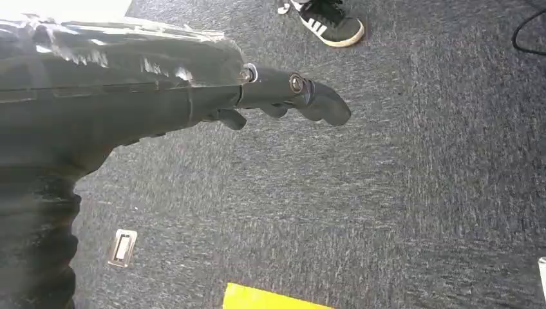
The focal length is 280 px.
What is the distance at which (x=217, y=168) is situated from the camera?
871 millimetres

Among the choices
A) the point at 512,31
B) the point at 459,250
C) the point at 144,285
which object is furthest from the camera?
the point at 144,285

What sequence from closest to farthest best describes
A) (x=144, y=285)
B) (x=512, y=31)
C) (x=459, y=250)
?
(x=459, y=250) → (x=512, y=31) → (x=144, y=285)

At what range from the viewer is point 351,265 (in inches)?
22.50

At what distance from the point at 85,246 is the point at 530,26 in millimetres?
1482

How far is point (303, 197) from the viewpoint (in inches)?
27.07

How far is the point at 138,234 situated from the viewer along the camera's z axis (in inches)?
37.10

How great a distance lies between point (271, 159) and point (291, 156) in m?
0.063

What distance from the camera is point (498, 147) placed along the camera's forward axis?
0.524 meters

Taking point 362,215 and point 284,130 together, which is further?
point 284,130

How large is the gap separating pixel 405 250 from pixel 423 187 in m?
0.132

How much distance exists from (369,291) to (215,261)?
402 mm

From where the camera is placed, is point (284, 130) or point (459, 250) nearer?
point (459, 250)

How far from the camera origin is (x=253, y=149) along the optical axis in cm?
82.4

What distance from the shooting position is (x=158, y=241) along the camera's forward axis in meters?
0.887

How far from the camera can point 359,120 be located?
692 mm

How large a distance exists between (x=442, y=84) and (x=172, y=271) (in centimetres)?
86.0

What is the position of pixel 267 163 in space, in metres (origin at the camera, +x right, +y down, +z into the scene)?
(-0.013, 0.021, 0.780)

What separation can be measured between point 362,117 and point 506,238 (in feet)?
1.201

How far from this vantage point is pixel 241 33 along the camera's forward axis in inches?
43.21

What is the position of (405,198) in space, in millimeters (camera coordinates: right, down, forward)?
(273, 86, 568)

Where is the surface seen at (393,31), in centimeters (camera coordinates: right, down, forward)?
(32.7, -33.5, 74.6)

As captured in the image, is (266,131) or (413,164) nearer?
(413,164)
